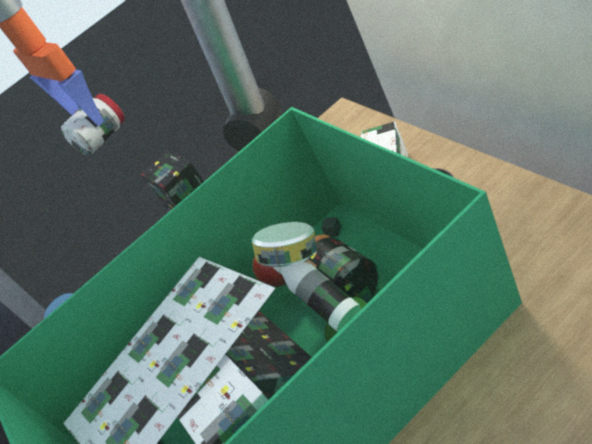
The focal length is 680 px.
Looking through the camera, the can near <284, 244> is about 0.890m away.
Pixel <358, 264> sits 0.989m from the camera.
From the bottle near <320, 293> to the block near <331, 226> it is 0.262m.
From the viewpoint of this photo, the block near <331, 226> is 1.151m away.
